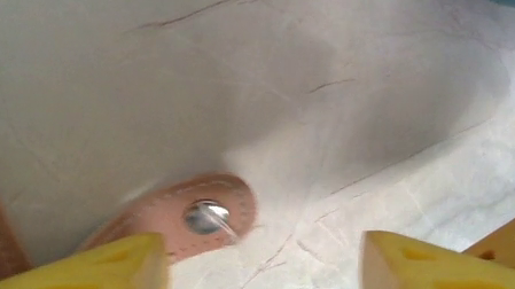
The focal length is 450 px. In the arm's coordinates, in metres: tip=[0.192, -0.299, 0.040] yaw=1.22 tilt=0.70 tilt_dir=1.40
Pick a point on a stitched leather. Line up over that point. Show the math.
Stitched leather: pixel (157, 211)
Spot straight below the gripper: (201, 205)
Gap right in the picture: about -0.012 m
Gap up in the picture: about 0.003 m
Picture right, in the arm's axes = (cos(yaw), sin(yaw)) = (cos(1.22), sin(1.22)) = (0.344, 0.939)
Picture up, in the arm's axes = (-sin(yaw), cos(yaw)) = (-0.939, 0.344)
Move = gap right * picture right + gap up * picture up = -0.012 * (0.344, 0.939) + 0.003 * (-0.939, 0.344) = (-0.007, -0.010) m
Target = tip + move = (0.192, -0.299) + (-0.007, -0.010) = (0.185, -0.309) m
Length of the move = sqrt((-0.007)^2 + (-0.010)^2) = 0.012 m
Lined up before the move (within 0.02 m)? 0.012 < 0.02, so yes
